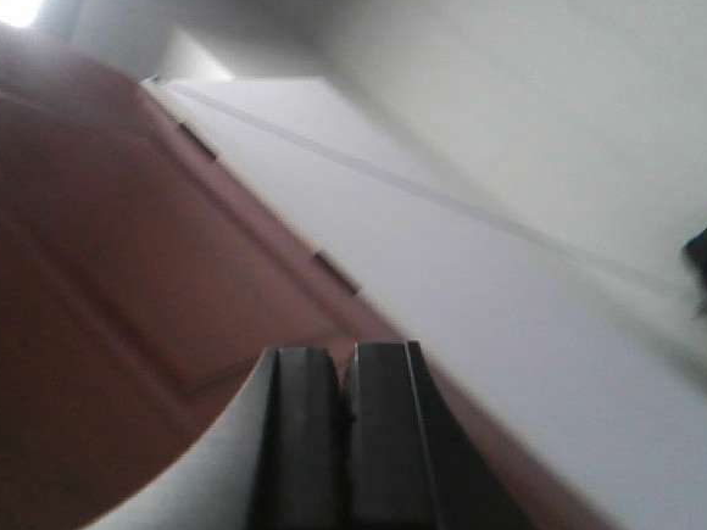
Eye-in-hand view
The distance between the lens and the surface at (515,163) is 8.1 ft.
The camera is separated from the surface at (682,213) by 7.3 ft.
The range from the camera to the surface at (276,490) is 0.3 ft.
In this image, the depth of the surface at (684,68) is roughly 6.9 ft.
